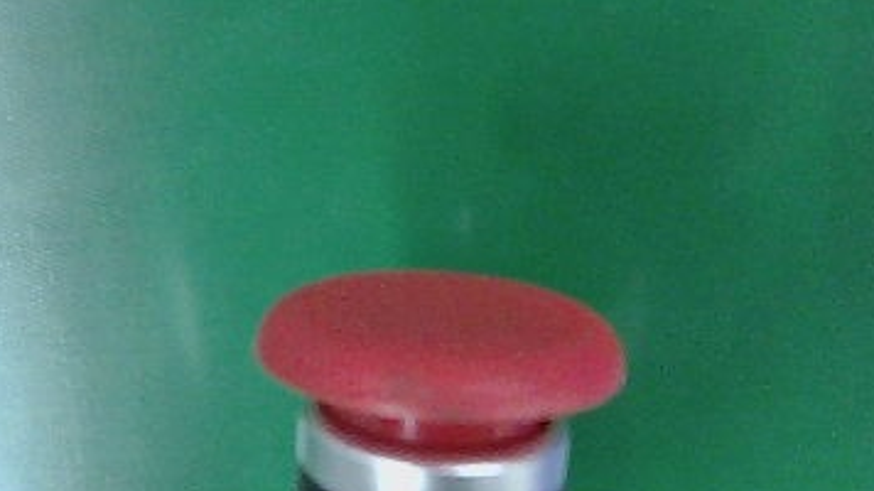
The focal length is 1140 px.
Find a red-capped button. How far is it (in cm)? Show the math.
Position in the image: (413, 357)
Opposite edges: (261, 360), (624, 360)
Size in the image = 624 - 261 = 363 px
Actual size: about 4.1 cm
Depth = focal length * actual size / size in the image = 1140 * 4.1 / 363 = 12.9 cm
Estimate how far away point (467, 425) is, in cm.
12.4
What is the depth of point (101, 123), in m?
0.182
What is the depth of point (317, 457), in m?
0.129
